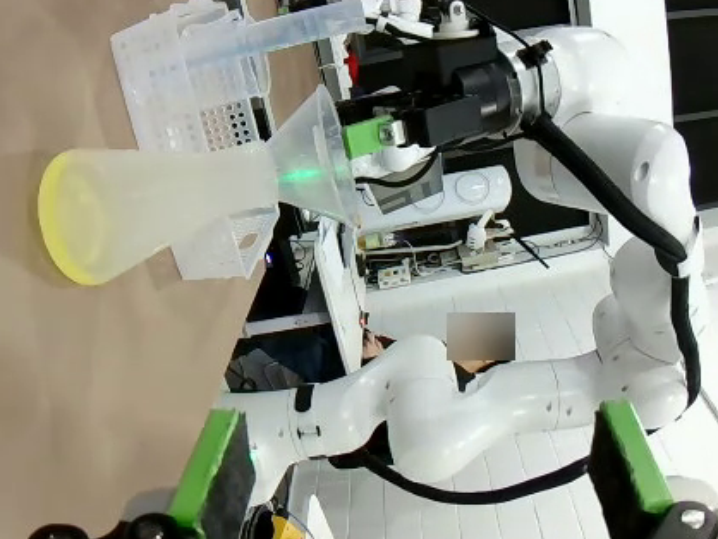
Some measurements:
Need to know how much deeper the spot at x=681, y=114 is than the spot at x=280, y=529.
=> 3350 millimeters.
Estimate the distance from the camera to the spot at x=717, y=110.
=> 4313 millimeters.
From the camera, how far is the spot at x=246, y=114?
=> 759 millimeters.
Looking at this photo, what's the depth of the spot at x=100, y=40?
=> 522 millimeters.
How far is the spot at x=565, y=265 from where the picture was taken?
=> 4761 millimeters.
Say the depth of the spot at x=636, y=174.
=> 475 millimeters.
